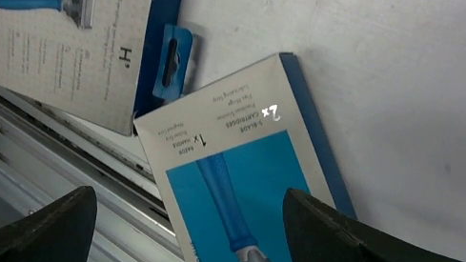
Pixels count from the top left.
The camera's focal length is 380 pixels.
Q1. If the grey-and-blue pack at (68, 30) were pushed a little toward the left edge of the frame, would it get farther from the centre?
A1. Yes

Q2. To put a marker next to the bright blue pack at (253, 239) on the side farthest from the grey-and-blue pack at (68, 30), should it go on the right or left of the bright blue pack at (253, 239) in the photo?
A2. Right

Q3. Sweeping left in the camera image, does the gripper travel toward or away from the bright blue pack at (253, 239)?
A3. Away from

